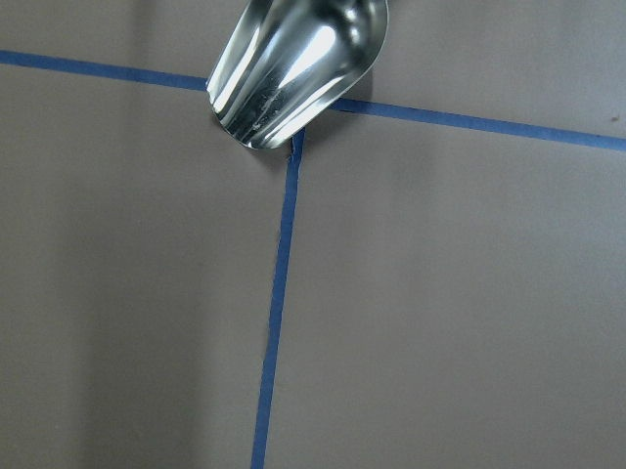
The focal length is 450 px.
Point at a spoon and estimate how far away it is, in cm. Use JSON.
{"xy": [294, 54], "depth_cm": 33.5}
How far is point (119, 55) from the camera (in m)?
0.344
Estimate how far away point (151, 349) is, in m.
0.350
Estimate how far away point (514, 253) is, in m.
0.371
